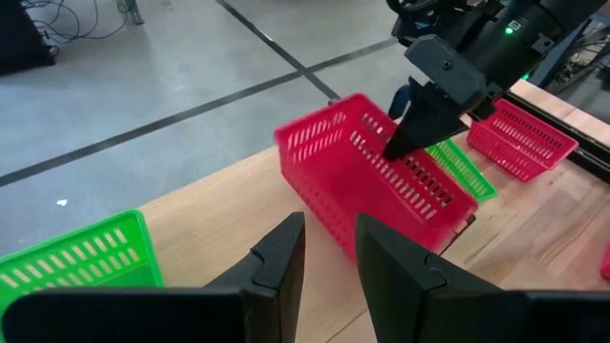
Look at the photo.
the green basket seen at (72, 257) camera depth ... 23 centimetres
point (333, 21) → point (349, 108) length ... 278 centimetres
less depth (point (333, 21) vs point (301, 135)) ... point (301, 135)
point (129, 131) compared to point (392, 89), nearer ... point (129, 131)
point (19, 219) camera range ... 133 centimetres
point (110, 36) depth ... 233 centimetres
